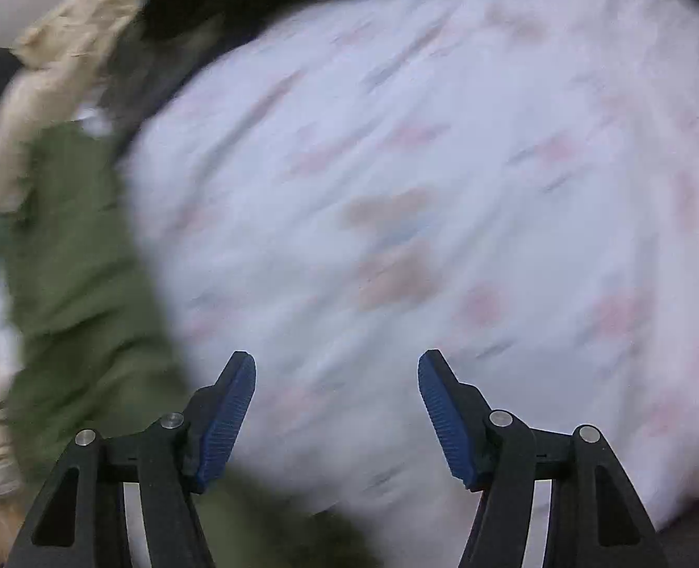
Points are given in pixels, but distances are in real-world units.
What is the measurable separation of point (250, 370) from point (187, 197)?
165 mm

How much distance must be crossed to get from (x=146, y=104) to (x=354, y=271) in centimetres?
30.2

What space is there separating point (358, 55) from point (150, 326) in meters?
0.24

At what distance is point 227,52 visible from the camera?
0.800 ft

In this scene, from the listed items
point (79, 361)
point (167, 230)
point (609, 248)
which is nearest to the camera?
point (609, 248)

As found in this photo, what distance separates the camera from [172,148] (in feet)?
0.76

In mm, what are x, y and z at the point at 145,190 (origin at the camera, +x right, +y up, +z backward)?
(-175, 80, -228)

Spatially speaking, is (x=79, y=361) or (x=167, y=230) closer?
(x=79, y=361)

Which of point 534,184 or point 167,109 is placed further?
point 167,109

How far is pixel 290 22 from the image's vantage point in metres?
0.23

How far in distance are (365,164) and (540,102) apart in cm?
11.3

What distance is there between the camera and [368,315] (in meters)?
0.15

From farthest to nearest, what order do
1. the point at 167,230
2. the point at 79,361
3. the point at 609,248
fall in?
1. the point at 167,230
2. the point at 79,361
3. the point at 609,248

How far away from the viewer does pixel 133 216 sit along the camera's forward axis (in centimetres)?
22.3

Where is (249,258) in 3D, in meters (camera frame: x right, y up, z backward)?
(-0.059, 0.015, -0.183)

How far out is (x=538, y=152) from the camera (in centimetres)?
13.5

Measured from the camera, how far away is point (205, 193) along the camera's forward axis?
20.7 centimetres

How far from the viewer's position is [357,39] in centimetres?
19.6

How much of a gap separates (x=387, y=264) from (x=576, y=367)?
0.323 ft

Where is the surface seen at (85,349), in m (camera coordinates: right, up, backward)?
(-0.174, -0.045, -0.156)

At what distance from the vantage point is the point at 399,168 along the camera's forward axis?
0.16 metres

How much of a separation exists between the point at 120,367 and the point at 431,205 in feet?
0.67

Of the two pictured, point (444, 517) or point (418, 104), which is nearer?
point (444, 517)
